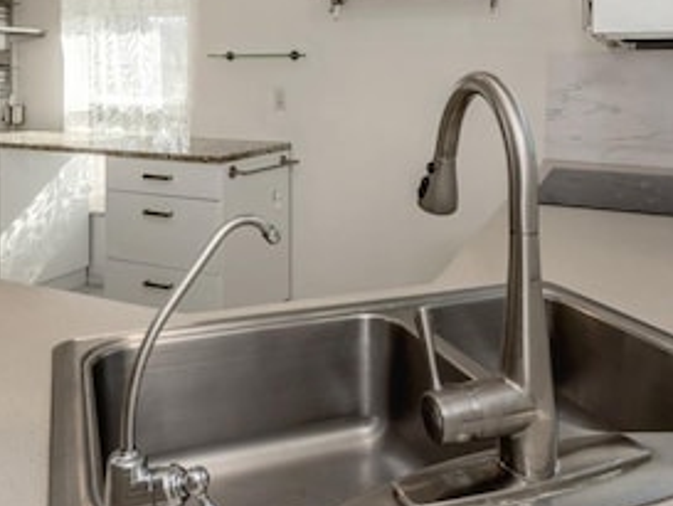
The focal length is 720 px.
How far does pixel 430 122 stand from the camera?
3.18 meters

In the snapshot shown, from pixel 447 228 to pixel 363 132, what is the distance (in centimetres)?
58

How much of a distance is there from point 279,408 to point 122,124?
3.21m

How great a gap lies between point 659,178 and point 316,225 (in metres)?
1.56

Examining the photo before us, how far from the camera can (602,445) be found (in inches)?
30.4

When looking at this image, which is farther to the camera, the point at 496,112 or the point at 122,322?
the point at 122,322

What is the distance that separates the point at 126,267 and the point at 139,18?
139 cm

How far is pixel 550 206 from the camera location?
2.14 meters

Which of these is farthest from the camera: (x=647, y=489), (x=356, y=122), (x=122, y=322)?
(x=356, y=122)

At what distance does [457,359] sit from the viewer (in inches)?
39.3

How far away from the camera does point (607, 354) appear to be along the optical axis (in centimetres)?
109

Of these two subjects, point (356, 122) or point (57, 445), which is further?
point (356, 122)

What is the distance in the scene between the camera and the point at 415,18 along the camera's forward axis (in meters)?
3.17

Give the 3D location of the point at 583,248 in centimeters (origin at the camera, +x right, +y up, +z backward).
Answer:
(52, 2, -158)

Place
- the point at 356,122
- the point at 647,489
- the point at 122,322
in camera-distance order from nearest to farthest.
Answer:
the point at 647,489
the point at 122,322
the point at 356,122

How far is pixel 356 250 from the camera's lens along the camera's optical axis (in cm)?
346

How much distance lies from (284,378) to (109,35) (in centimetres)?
330

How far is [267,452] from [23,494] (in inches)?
18.4

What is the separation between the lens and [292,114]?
3.50 meters

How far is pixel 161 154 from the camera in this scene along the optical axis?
10.2 ft

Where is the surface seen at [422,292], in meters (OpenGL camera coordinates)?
(0.14, -0.06, -1.20)

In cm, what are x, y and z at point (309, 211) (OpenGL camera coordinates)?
(-14, 22, -352)
